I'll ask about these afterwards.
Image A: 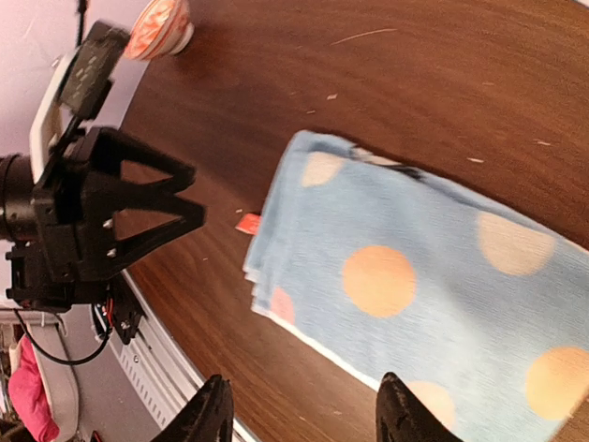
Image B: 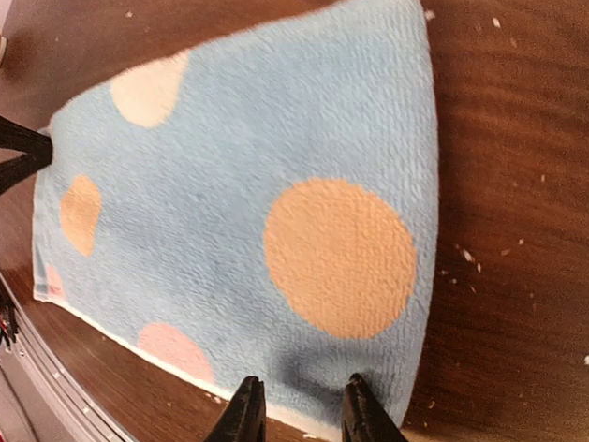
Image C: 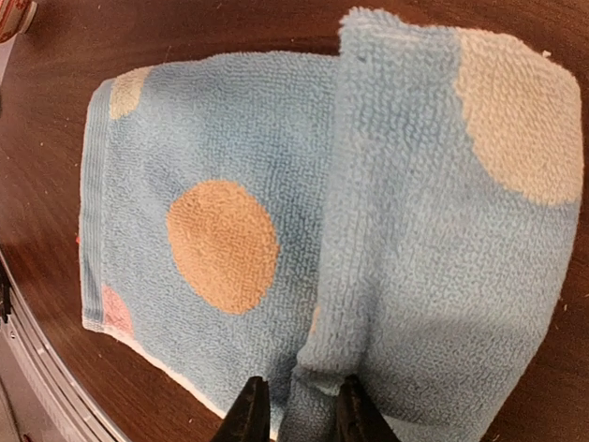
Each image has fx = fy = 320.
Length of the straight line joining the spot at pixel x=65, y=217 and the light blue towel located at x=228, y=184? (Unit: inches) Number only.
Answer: 6.7
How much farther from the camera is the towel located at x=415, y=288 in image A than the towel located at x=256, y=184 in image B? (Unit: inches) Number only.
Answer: 2.6
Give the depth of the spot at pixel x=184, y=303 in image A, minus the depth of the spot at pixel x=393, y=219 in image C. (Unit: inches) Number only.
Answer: 9.9
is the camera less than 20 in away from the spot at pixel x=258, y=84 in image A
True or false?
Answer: True.
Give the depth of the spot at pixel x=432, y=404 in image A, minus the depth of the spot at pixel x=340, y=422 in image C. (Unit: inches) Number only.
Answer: 3.4
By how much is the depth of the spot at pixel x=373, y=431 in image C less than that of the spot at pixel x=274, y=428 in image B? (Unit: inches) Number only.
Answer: 2.3
